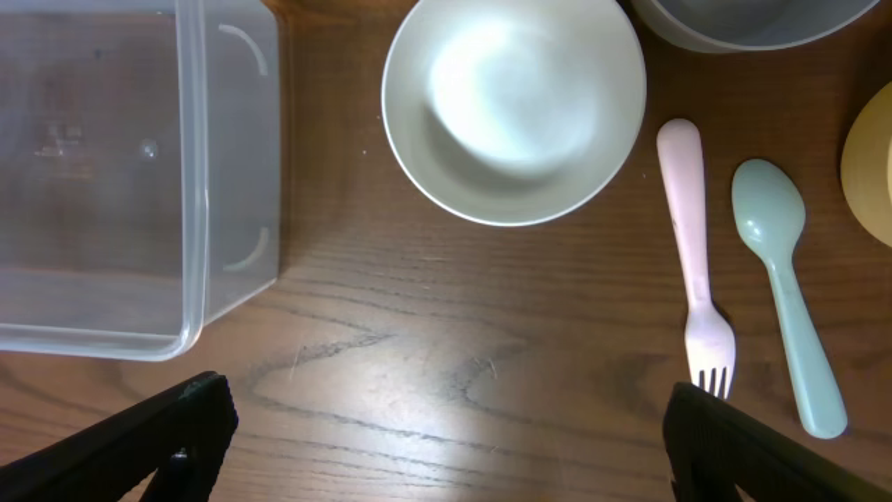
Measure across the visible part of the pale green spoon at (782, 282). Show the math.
True size ≈ 15.5 cm
Edges: (758, 159), (814, 435)
Size in the image = √((814 − 758)² + (435 − 159)²) = 282 px
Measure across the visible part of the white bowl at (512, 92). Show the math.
True size ≈ 11.7 cm
Edges: (383, 112), (643, 112)
Size in the image = 643 − 383 = 260 px
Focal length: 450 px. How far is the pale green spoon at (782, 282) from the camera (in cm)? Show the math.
Distance = focal length × true size / size in the image = 450 × 15.5 / 282 = 24.7 cm
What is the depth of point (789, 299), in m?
0.24
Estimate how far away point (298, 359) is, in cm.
28.4
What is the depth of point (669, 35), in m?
0.22
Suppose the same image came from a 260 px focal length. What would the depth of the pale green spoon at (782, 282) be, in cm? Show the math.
Distance = focal length × true size / size in the image = 260 × 15.5 / 282 = 14.3 cm
